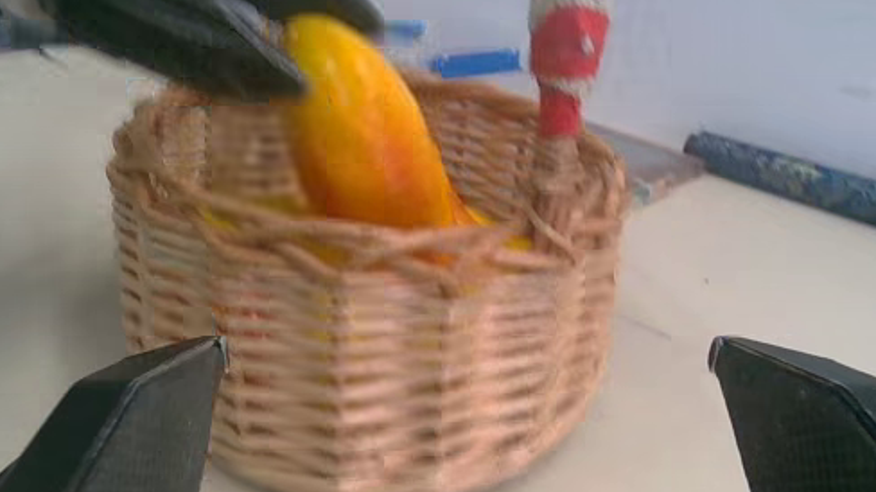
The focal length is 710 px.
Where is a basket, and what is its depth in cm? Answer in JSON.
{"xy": [415, 365], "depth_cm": 21.0}
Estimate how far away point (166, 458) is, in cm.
8.0
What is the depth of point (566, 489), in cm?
26.1
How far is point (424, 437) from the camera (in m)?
0.222
